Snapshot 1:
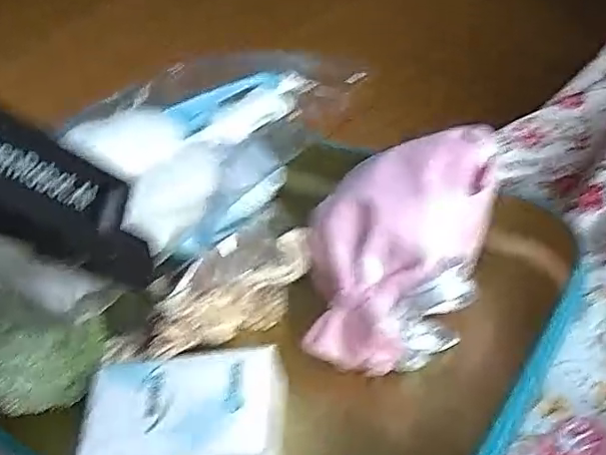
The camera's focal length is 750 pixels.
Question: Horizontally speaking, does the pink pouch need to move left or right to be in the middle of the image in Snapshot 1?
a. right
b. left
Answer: b

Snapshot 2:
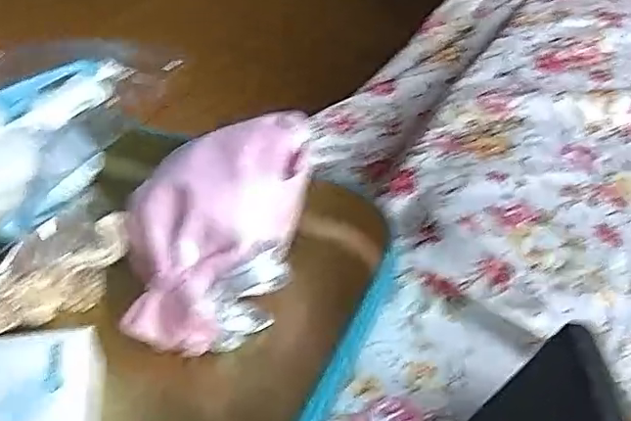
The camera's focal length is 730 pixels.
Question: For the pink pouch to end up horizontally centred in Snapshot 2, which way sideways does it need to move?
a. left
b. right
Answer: b

